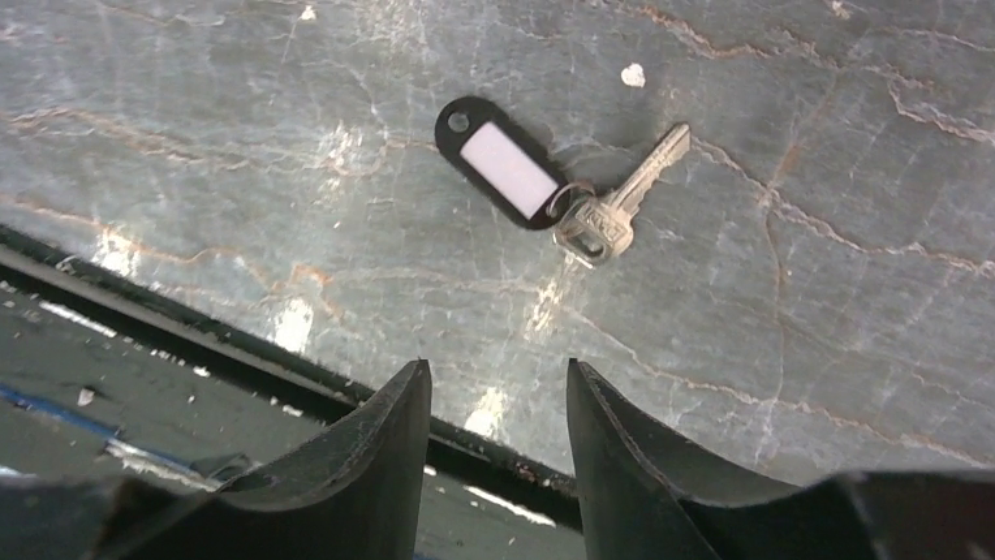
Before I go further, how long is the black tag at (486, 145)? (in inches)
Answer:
Approximately 1.9 inches
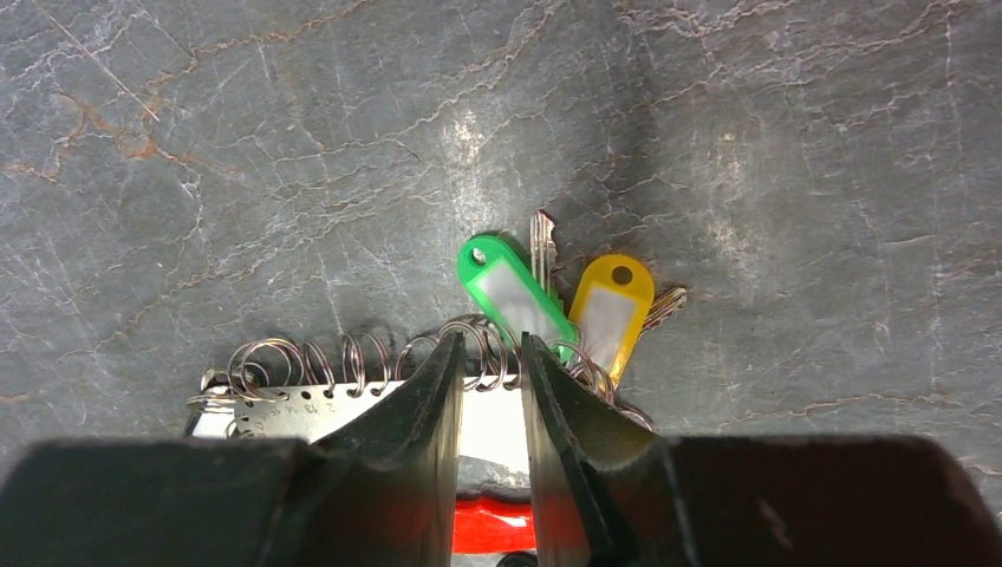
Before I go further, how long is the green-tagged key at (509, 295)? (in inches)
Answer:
Approximately 1.6 inches
